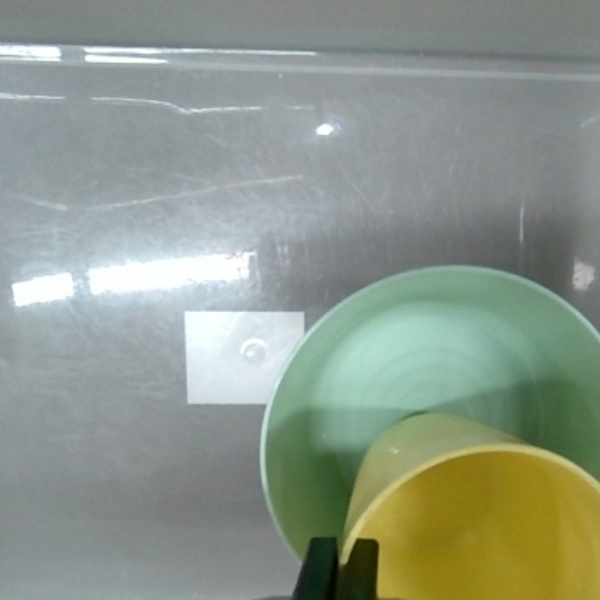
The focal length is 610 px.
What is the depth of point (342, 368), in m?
0.233
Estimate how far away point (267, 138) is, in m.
0.219
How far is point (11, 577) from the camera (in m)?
0.241
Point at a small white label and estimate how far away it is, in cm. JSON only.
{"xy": [237, 350], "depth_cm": 23.1}
